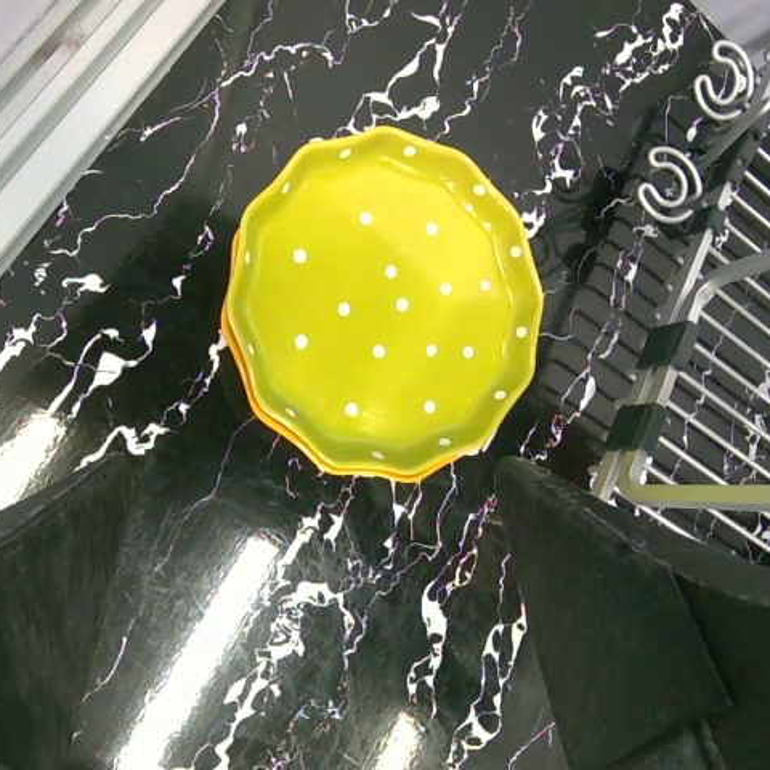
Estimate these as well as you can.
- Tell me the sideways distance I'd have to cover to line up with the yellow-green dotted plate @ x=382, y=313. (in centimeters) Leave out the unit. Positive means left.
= -3.3
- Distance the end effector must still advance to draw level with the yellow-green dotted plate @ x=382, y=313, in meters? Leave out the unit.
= 0.190
